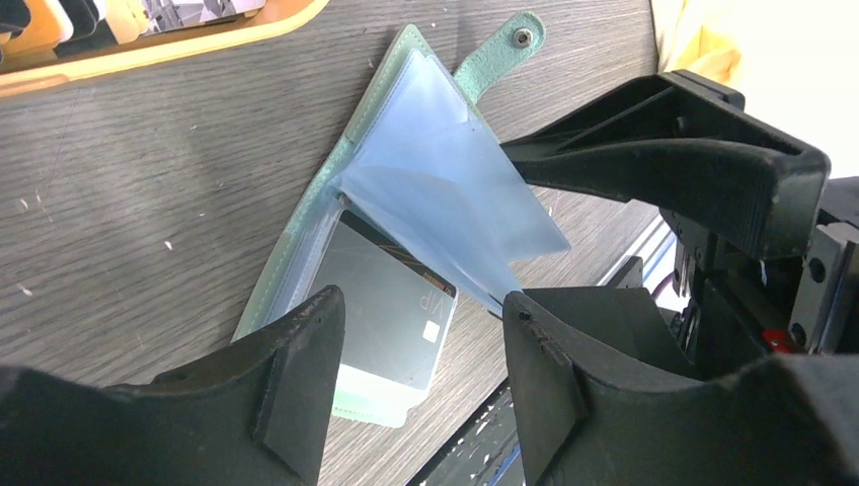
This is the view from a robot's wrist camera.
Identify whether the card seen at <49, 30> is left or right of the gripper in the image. left
